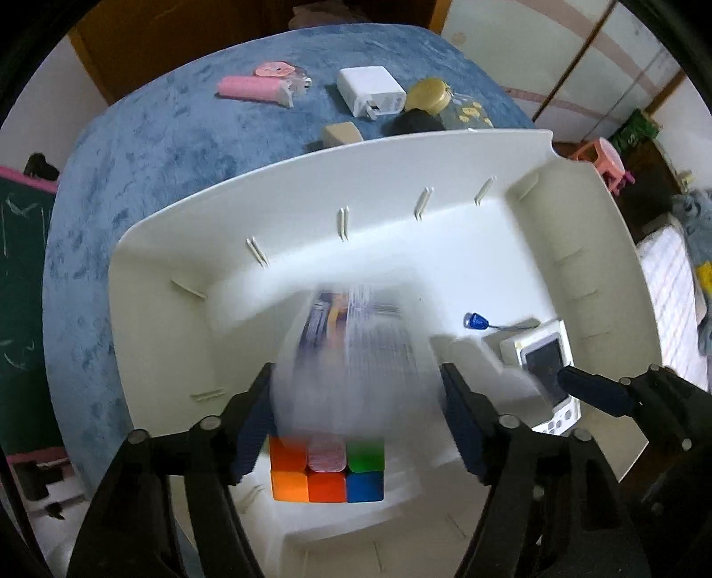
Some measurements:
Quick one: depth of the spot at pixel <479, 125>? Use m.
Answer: 0.199 m.
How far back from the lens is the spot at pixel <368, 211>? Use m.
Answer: 0.169 m.
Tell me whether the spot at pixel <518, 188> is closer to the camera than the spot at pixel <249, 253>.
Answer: Nope.
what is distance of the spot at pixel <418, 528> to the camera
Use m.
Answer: 0.143 m.
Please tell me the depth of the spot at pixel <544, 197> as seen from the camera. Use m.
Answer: 0.185 m.
